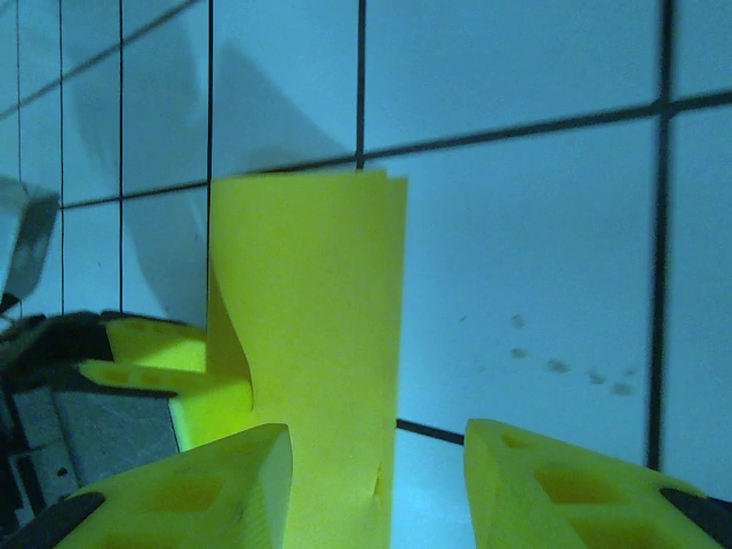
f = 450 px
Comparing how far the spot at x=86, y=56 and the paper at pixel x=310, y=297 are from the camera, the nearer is the paper at pixel x=310, y=297.
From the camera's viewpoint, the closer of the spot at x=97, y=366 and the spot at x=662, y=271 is the spot at x=662, y=271.
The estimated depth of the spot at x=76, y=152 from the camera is 33.8 centimeters.
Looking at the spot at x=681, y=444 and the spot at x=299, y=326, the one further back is the spot at x=299, y=326.
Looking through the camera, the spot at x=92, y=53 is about 31.9 centimeters away.
